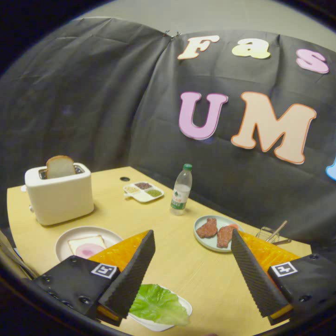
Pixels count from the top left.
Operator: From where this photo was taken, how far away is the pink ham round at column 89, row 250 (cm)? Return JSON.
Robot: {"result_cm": 29.9}
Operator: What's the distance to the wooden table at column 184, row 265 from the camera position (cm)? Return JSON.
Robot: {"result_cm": 34.0}
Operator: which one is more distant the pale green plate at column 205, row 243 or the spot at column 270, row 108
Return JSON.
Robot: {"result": "spot at column 270, row 108"}
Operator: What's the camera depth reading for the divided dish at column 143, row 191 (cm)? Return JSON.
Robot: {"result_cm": 70.5}
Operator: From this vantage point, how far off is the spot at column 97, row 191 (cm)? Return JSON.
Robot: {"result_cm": 64.5}
